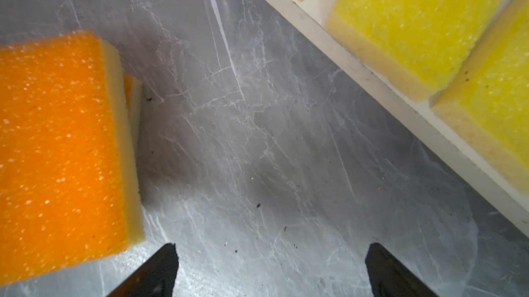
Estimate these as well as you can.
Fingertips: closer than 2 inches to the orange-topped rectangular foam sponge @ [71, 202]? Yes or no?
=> No.
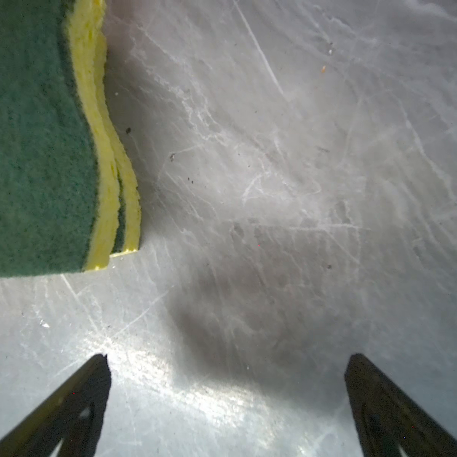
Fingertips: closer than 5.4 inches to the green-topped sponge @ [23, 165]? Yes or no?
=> Yes.
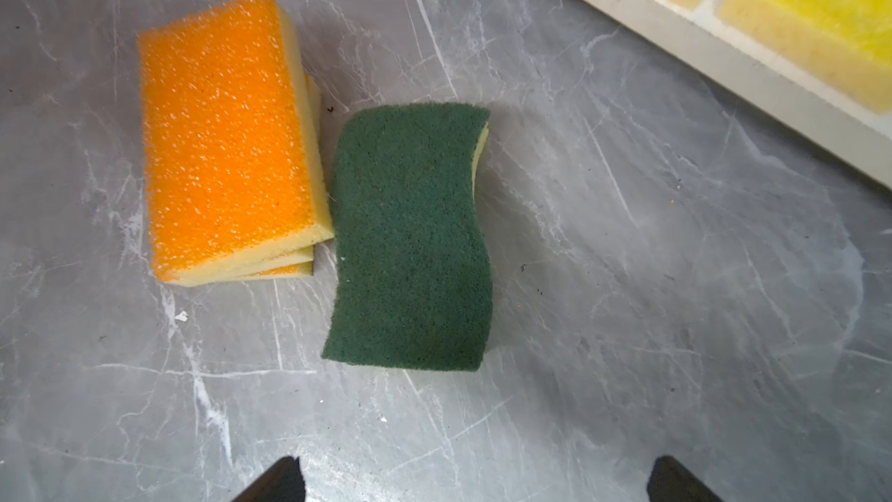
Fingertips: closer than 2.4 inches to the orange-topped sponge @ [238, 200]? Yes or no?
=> No.
